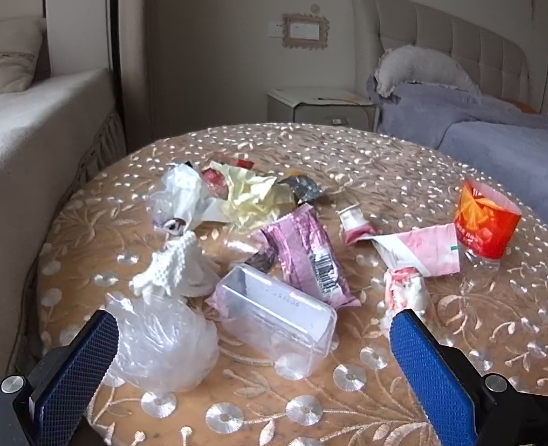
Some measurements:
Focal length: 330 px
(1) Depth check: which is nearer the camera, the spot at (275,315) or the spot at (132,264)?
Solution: the spot at (275,315)
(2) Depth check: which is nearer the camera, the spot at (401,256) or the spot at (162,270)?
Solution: the spot at (162,270)
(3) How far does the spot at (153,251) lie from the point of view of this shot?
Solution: 33.1cm
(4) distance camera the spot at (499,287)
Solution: 30.7cm
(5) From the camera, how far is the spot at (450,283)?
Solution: 31.3cm
